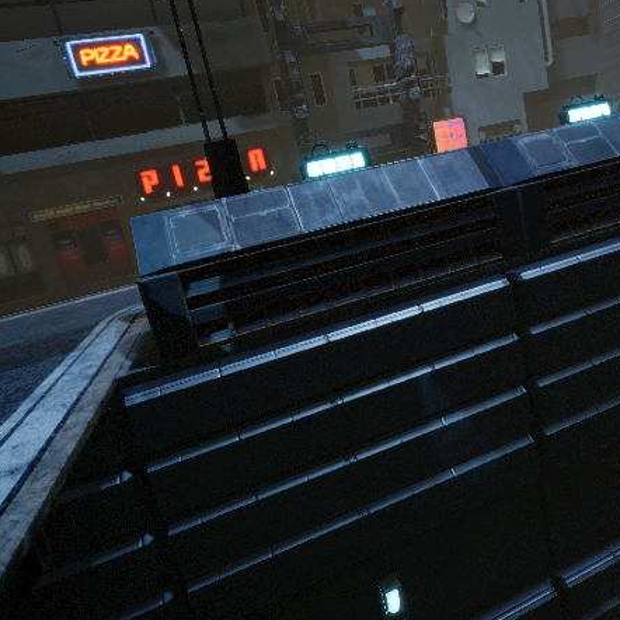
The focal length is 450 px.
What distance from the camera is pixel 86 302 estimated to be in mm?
14033

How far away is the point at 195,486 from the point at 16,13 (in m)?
14.4

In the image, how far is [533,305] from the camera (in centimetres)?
701

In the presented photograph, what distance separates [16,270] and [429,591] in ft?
55.0

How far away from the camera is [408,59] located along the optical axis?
1582 cm

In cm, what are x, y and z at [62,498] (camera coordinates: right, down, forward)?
(-299, 226, 619)

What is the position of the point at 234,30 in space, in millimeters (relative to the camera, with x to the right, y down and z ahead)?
(-2365, -8972, 13775)

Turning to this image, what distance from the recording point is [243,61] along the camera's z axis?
14.0 meters

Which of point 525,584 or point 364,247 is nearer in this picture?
point 364,247

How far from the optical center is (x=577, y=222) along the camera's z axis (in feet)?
24.9

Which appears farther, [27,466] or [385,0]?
[385,0]

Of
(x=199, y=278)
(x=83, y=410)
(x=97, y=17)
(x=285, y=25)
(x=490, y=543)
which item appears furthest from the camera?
(x=285, y=25)

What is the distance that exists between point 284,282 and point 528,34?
2017cm

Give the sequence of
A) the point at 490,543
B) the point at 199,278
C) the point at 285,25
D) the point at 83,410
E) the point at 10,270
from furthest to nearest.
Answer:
the point at 10,270 > the point at 285,25 > the point at 490,543 > the point at 199,278 > the point at 83,410

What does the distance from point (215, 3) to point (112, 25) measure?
3172 mm

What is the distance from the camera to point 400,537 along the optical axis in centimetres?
738

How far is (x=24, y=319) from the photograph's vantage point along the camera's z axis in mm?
13584

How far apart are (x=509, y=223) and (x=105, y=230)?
15.0m

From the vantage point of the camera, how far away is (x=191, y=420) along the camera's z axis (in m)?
6.26

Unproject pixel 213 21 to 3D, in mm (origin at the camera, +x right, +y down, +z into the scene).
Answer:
(-2990, -9108, 13616)

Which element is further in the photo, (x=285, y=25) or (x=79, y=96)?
(x=285, y=25)

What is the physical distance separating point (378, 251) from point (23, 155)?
471 inches

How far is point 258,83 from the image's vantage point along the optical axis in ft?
47.6
